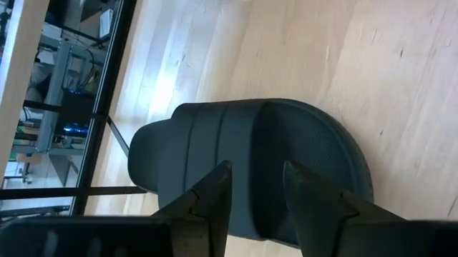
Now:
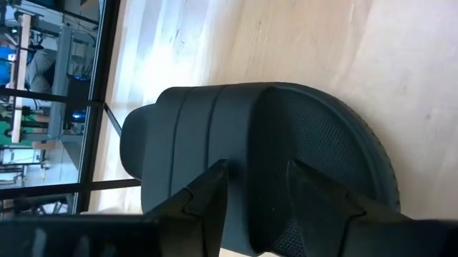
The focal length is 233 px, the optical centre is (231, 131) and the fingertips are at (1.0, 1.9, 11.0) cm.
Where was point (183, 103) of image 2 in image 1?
[196, 116]
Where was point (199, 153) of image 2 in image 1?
[210, 160]
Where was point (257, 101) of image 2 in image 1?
[259, 113]
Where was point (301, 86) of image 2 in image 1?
[294, 101]
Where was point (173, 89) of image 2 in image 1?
[186, 104]
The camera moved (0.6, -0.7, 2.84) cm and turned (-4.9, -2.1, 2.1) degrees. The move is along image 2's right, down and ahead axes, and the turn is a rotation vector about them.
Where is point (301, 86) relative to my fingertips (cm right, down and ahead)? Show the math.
In image 1: (294, 101)
Lens distortion: small
Corrected for the turn = (294, 101) rotated by (4.9, 2.1, -2.1) degrees = (303, 78)
Parallax in y = 78 - 86 = -8 px, too small to triangulate
Estimated depth ≈ 11.3 cm
Right of the camera = (x - centre x) × depth / focal length = (301 - 231) × 11.3 / 233 = 3.4 cm
Down from the camera = (y - centre y) × depth / focal length = (86 - 131) × 11.3 / 233 = -2.2 cm
Offset = (right, down, depth) - fingertips = (3.4, -2.2, 11.3) - (1.0, 1.9, 11.0) = (2.4, -4.1, 0.3) cm
Between the fingers? no
